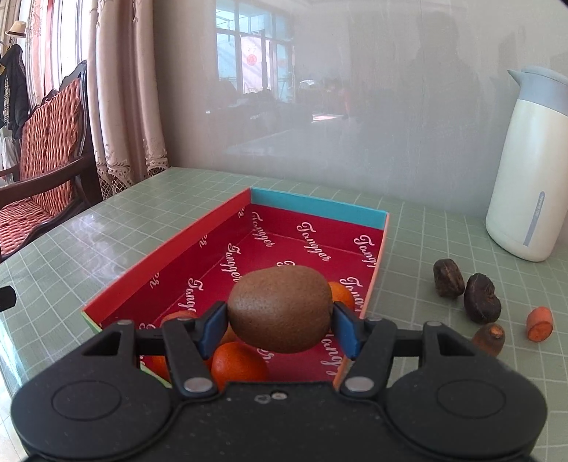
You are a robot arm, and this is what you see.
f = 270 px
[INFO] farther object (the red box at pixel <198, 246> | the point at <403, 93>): point at <403, 93>
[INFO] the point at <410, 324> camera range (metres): 0.210
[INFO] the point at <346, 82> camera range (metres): 0.420
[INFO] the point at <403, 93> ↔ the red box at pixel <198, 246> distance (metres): 0.392
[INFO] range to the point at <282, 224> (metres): 0.328
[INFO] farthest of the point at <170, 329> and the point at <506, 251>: point at <506, 251>
